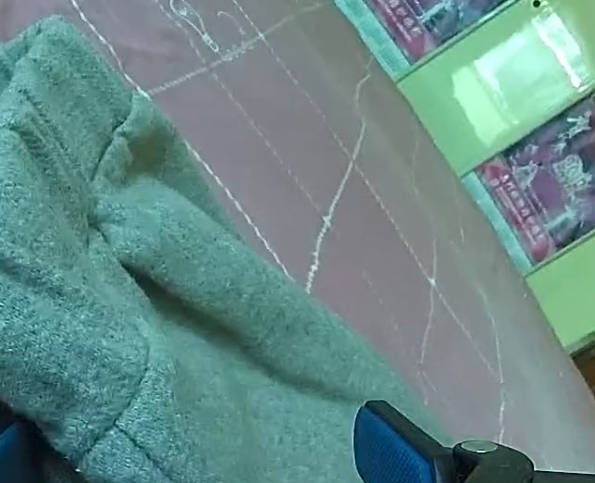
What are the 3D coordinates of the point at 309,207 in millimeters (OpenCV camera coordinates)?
(9, -25, 517)

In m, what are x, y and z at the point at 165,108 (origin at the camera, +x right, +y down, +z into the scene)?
(-0.076, -0.078, 0.399)

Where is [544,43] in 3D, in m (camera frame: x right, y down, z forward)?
(0.722, -0.564, 1.875)

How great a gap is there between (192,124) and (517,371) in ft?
2.108

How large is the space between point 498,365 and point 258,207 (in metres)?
0.473

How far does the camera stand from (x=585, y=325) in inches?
87.41

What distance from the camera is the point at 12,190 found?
0.499 feet

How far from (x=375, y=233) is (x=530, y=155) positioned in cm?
155.1

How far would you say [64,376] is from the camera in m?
0.130

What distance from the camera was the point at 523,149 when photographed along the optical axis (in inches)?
79.20

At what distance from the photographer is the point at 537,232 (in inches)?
83.26

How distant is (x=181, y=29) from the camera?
50.4cm

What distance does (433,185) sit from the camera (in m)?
1.100

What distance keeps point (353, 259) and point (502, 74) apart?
1.571 m

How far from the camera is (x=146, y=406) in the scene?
0.136 metres

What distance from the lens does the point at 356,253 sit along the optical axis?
0.558 m
